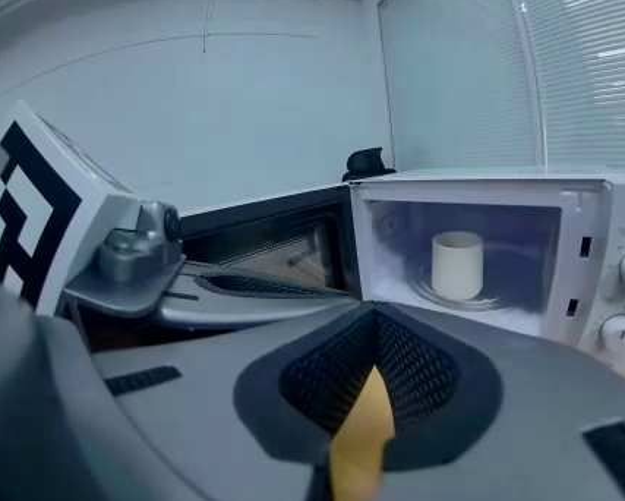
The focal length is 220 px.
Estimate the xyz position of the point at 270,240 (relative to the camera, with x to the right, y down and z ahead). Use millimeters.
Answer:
(-56, -12, 303)

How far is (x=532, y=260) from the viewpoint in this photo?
0.34 meters

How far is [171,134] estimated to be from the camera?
145.0 cm

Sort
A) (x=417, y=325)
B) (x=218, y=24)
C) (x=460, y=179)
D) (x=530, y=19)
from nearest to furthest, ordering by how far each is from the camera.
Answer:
(x=417, y=325) → (x=460, y=179) → (x=530, y=19) → (x=218, y=24)

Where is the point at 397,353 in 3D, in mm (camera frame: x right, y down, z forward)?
(34, 46, 90)

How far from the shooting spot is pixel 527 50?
0.36 metres

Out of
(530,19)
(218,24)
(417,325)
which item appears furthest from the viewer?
(218,24)

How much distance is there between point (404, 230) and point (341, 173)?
1.36 m

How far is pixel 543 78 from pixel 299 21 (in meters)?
1.92

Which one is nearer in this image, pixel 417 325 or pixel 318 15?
pixel 417 325

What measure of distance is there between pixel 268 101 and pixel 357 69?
0.84 metres

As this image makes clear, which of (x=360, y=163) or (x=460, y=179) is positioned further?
(x=360, y=163)

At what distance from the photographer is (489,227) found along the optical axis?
0.42 m

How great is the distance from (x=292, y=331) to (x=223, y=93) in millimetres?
1914

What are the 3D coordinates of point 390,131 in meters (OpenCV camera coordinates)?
(0.584, -0.938, 1.496)

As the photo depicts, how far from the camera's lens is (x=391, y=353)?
94mm

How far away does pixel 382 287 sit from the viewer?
1.388 feet

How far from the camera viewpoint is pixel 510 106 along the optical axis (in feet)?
1.85

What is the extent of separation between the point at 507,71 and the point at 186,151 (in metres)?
2.04

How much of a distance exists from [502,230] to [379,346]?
1.680ft

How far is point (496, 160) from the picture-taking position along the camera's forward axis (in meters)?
0.74

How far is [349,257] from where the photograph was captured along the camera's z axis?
1.265ft

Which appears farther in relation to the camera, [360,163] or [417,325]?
[360,163]
